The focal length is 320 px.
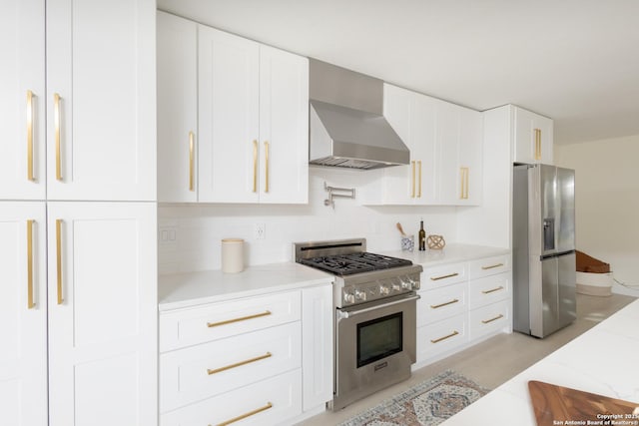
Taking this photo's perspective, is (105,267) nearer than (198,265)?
Yes

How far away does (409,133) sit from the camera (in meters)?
2.82

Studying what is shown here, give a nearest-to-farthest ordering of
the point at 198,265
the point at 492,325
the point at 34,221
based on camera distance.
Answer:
the point at 34,221
the point at 198,265
the point at 492,325

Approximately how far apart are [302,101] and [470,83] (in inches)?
59.2

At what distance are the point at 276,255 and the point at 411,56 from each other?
1.71m

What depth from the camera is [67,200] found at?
129 cm

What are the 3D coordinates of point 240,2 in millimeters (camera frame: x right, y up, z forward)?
(-405, 1076, 1649)

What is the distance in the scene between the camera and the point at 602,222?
16.2 feet

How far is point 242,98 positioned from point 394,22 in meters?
0.98

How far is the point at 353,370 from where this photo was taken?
2.09 metres

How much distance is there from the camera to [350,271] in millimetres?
2045

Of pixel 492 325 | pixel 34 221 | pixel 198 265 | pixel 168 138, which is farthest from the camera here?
pixel 492 325

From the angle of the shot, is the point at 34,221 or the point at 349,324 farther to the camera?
the point at 349,324

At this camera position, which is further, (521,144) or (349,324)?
(521,144)

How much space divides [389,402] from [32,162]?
2307 mm

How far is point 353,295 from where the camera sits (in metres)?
2.03

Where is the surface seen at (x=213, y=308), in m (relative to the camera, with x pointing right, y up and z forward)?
(-0.53, -0.48, 1.61)

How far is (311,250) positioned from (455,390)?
1425 millimetres

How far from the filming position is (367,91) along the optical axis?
254cm

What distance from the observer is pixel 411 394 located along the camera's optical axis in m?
2.23

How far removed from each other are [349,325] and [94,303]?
1.37 m

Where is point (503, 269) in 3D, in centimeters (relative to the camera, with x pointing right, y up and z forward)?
(183, -56, 320)

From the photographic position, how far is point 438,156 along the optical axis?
3059 millimetres
